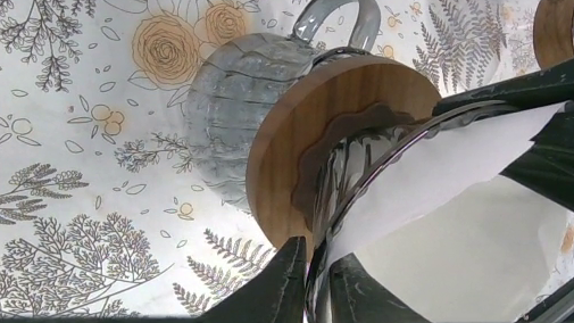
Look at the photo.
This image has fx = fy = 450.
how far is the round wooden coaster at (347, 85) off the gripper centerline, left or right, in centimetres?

1.1 right

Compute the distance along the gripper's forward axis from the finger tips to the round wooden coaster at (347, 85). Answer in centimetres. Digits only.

5.8

